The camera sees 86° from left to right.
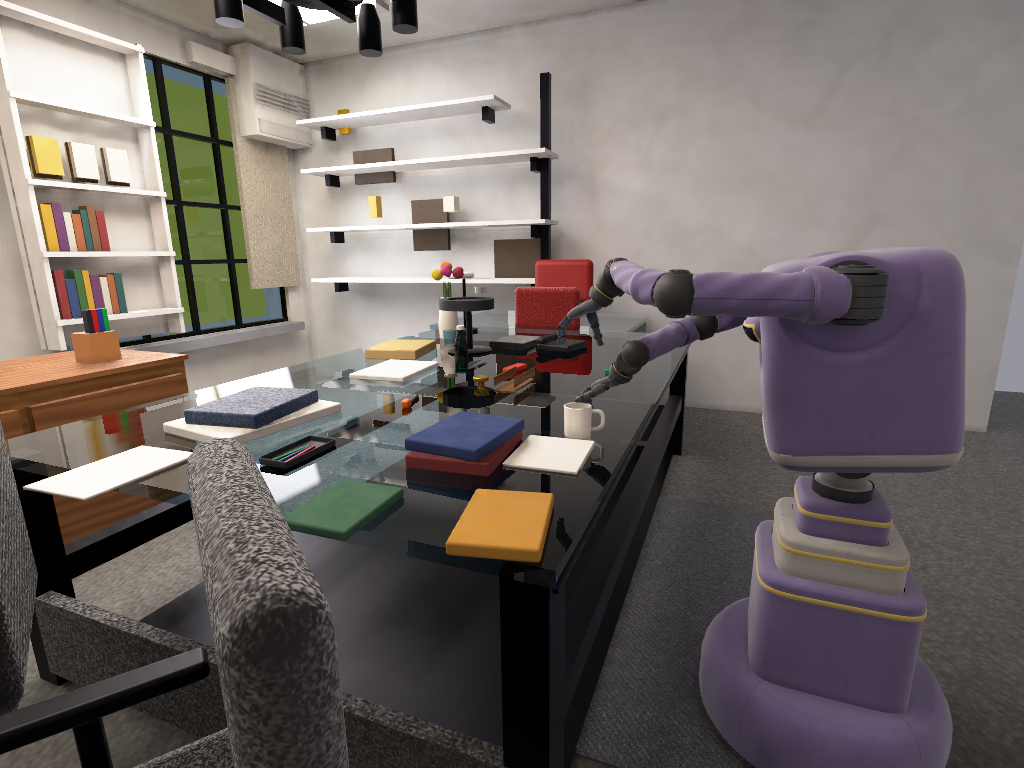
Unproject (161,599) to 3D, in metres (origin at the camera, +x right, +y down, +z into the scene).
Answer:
(-1.302, 0.800, 2.032)

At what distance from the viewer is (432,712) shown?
1488 mm

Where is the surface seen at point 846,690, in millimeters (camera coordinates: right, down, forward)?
(771, 707, 1262)

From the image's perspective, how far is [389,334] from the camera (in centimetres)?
537.7

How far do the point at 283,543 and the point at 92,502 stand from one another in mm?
2387

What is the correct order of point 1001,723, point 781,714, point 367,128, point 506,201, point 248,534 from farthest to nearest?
point 367,128 > point 506,201 > point 1001,723 > point 781,714 > point 248,534

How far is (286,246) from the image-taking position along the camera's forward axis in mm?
5292

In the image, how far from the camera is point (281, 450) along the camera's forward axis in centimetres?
139.4

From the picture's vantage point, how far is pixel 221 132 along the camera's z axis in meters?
4.896

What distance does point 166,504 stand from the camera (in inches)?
76.65

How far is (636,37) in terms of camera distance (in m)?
3.993

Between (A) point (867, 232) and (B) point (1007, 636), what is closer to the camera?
(B) point (1007, 636)

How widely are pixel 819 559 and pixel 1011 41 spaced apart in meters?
3.877

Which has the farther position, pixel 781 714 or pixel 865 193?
pixel 865 193

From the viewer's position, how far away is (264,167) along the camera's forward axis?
4.981 metres

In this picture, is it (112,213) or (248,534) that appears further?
(112,213)

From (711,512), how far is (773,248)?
2.282 m

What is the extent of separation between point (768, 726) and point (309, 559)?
1732 mm

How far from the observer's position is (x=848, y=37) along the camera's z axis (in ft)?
11.596

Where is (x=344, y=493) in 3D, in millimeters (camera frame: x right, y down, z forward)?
(-341, 223, 1115)

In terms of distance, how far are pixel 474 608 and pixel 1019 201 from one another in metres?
4.078

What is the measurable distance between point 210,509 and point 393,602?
1.574m

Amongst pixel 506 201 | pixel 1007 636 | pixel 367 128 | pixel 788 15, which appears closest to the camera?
pixel 1007 636
